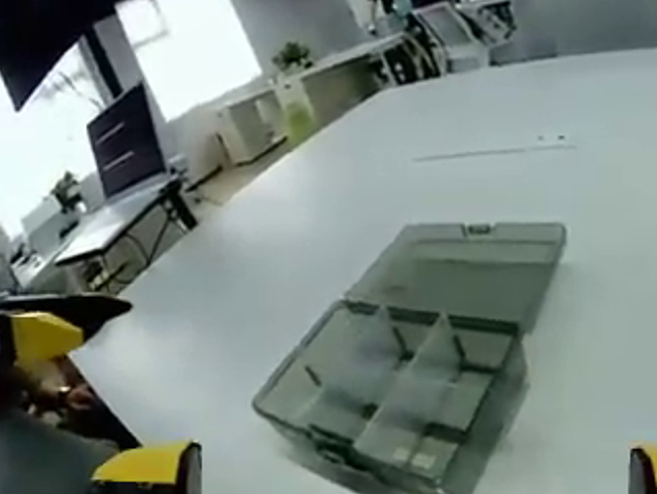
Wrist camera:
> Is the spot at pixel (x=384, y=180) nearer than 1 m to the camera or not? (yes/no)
Yes.
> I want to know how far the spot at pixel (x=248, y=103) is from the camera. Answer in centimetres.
487.0 cm.
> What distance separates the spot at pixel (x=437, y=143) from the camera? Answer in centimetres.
73.0 cm.
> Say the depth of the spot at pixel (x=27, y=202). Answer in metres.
3.585 m.
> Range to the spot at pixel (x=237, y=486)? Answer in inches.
11.6 in.
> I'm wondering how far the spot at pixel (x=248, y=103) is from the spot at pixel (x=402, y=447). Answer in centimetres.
505.7 cm.
